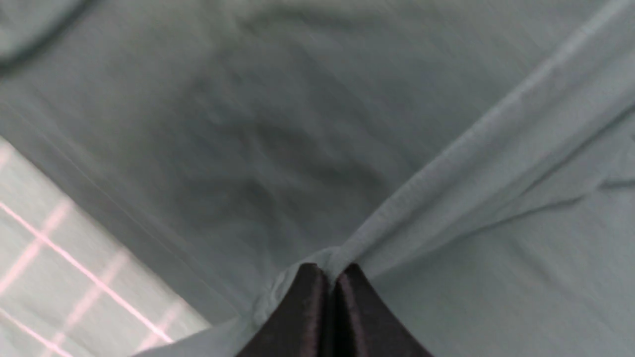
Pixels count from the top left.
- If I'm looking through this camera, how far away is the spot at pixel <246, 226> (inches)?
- 9.2 in
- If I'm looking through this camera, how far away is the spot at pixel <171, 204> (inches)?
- 9.2 in
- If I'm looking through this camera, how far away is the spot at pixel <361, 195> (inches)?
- 9.1 in
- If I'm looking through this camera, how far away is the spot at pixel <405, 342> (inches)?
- 3.1 in
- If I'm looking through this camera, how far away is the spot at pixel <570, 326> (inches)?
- 8.9 in
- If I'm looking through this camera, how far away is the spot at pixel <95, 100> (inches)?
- 8.8 in
